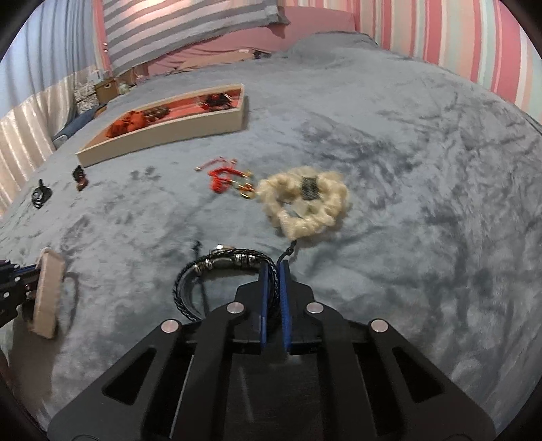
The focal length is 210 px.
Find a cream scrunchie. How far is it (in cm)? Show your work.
Location: (281, 189)
Opposite edges: (266, 213), (345, 187)
Apparent size = sqrt((345 - 266)**2 + (213 - 187)**2) = 83 px
Real size ~ 6.4 cm
Depth = focal length * real size / apparent size = 210 * 6.4 / 83 = 16.2 cm
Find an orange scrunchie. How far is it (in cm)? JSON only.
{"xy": [132, 121], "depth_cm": 32.9}
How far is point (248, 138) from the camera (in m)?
0.27
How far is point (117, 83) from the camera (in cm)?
148.3
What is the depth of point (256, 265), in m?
0.14
